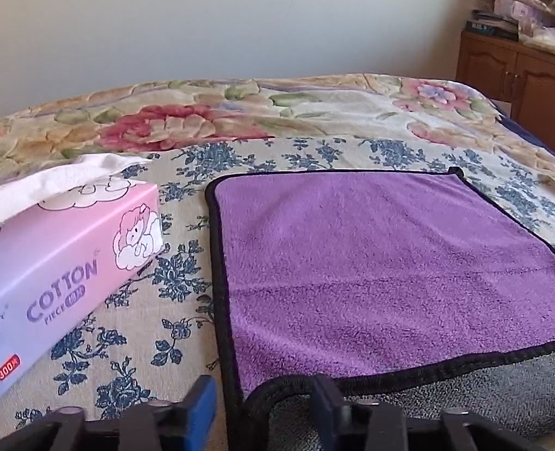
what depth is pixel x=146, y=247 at 24.9 cm
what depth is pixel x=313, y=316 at 21.9 cm
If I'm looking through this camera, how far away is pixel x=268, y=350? 18.8 cm
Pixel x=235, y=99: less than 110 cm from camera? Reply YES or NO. YES
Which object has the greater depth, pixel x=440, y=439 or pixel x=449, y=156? Pixel x=449, y=156
